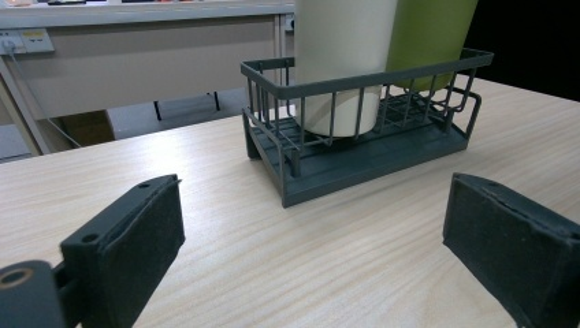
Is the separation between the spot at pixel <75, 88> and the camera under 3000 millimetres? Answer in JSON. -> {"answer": true}
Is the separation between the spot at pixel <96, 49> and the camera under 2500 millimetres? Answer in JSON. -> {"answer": true}
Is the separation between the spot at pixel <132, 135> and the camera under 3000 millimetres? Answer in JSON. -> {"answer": true}
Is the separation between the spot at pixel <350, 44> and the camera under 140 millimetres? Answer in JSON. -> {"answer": false}
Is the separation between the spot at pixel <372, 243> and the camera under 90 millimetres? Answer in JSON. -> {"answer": false}
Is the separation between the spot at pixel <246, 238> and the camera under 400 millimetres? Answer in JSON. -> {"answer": true}
